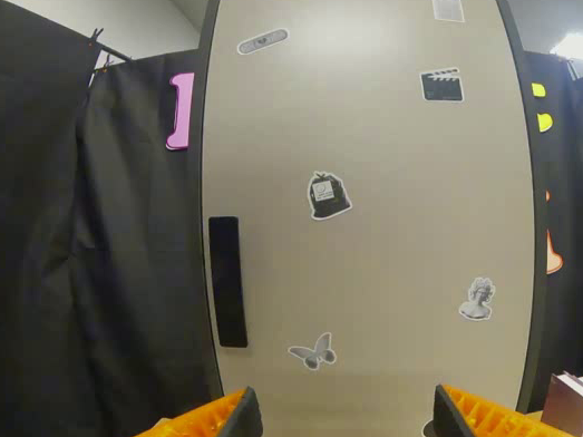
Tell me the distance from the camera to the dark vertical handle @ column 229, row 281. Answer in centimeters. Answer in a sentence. It's roughly 33 cm from the lens.
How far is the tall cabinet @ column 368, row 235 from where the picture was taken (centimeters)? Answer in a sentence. I'd say 32 cm.
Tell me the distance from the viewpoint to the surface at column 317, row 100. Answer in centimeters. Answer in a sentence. Its depth is about 32 cm.
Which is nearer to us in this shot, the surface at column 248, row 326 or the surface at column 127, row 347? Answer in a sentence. It's the surface at column 248, row 326.
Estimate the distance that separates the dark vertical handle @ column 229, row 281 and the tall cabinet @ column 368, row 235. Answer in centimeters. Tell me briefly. Approximately 14 cm.
